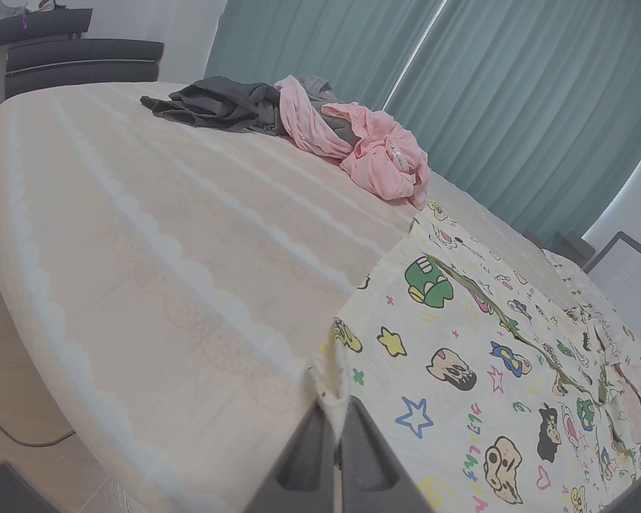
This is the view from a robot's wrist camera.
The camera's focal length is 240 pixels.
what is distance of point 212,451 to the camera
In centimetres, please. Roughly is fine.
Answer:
It's 7 cm away.
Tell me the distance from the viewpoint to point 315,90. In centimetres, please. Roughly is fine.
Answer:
44 cm or so.
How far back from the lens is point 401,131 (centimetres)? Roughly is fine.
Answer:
Roughly 44 cm.
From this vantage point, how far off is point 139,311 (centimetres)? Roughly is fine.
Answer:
Roughly 10 cm from the viewpoint.
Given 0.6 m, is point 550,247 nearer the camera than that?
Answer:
no
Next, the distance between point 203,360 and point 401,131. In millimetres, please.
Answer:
I'd say 507 mm.
